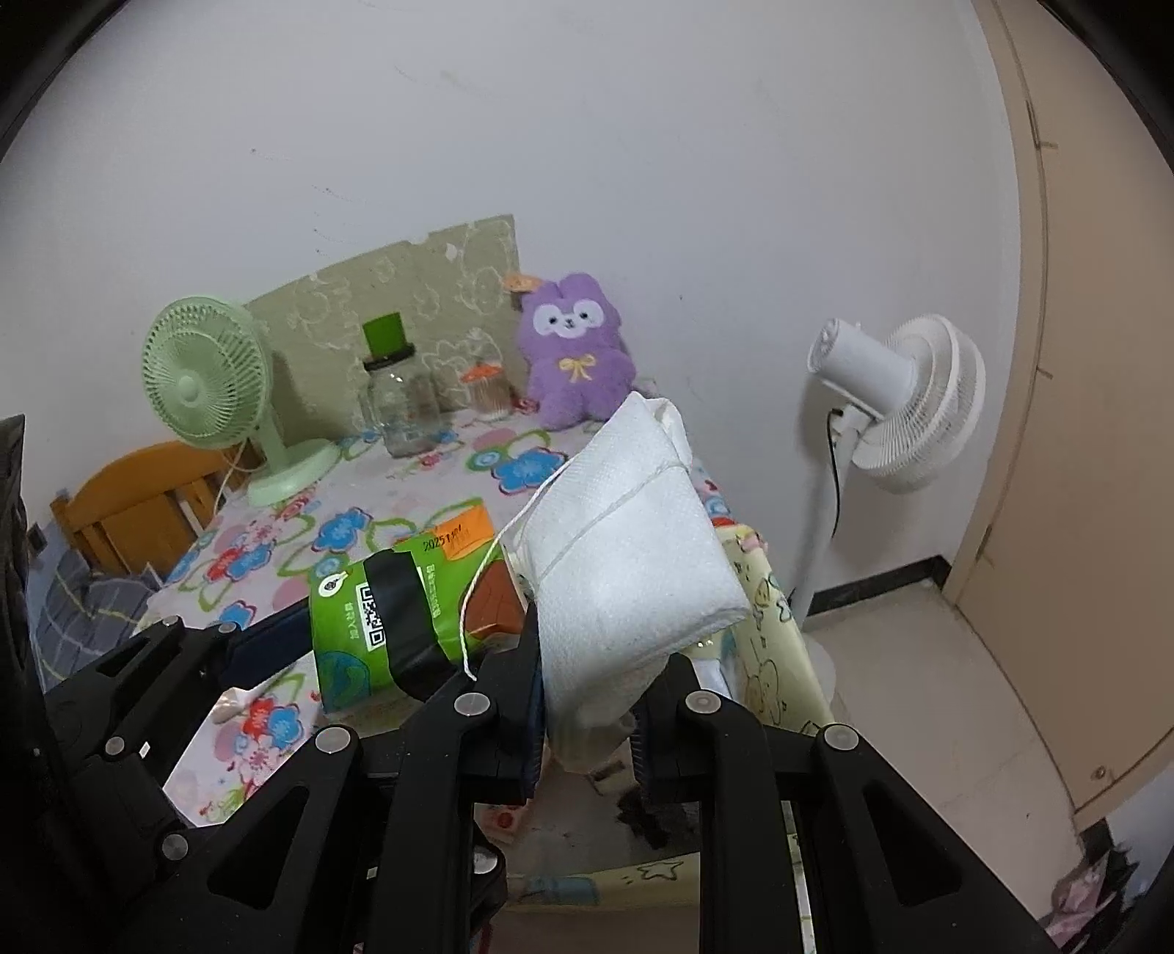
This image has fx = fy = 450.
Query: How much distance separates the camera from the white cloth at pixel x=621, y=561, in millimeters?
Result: 87mm
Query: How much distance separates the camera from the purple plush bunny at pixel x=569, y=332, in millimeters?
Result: 538mm
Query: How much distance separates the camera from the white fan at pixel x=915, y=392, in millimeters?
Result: 493mm
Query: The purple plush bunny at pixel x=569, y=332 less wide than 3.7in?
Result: no
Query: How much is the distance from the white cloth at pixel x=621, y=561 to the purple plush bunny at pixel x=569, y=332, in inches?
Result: 19.9in
